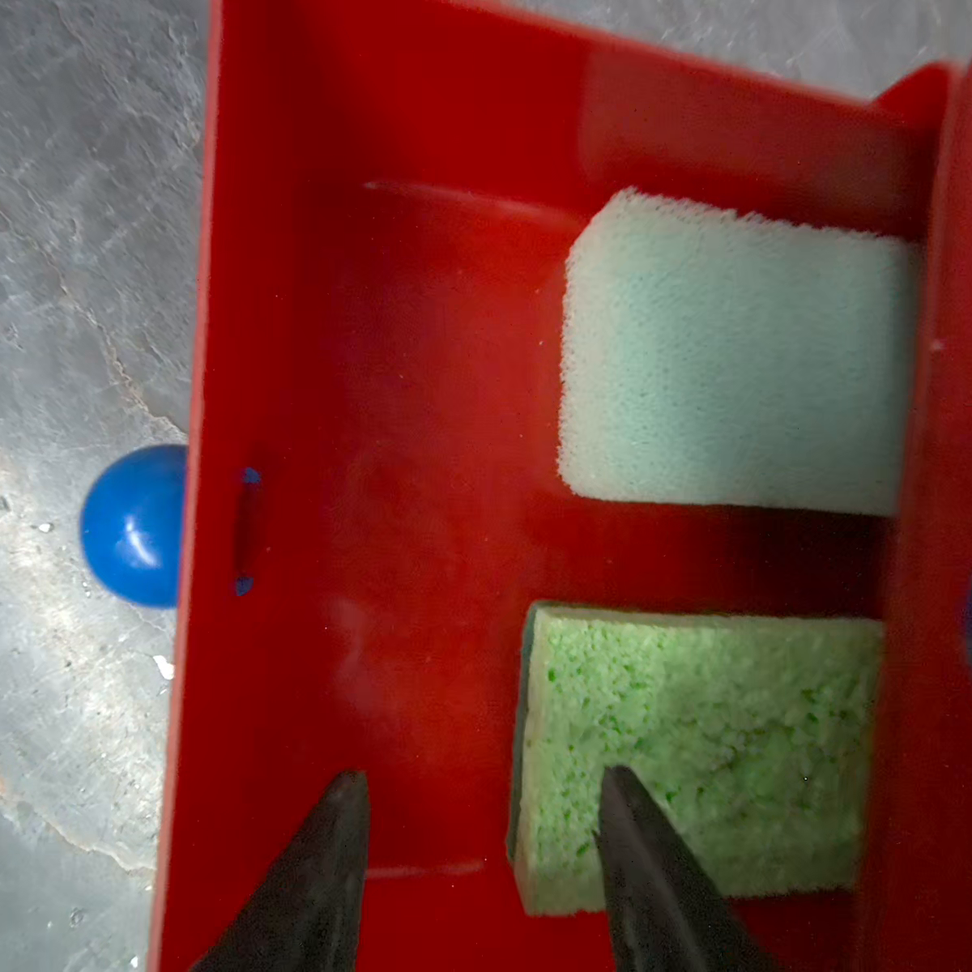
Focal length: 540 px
1. On which side, left or right, of the fingers is the green sponge near (731, 714)?
right
2. How far from the camera would you say the green sponge near (731, 714) is? I need it in centimetres. Roughly is fine.
15
